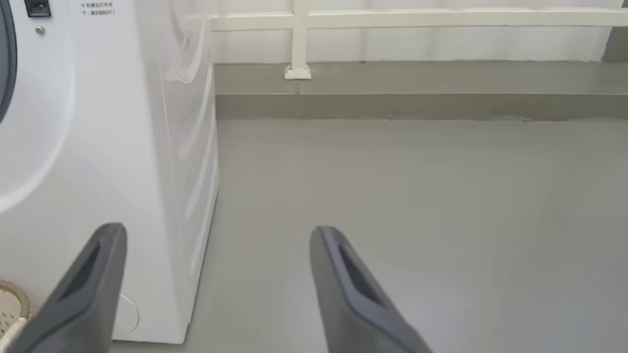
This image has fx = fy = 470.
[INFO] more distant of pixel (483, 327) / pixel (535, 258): Pixel (535, 258)
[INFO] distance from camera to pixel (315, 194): 932 mm
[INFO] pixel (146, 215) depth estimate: 460 mm
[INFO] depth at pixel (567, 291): 756 mm
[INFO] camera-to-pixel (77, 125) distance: 399 mm
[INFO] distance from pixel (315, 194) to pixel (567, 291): 410 mm
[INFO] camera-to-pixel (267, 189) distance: 934 mm
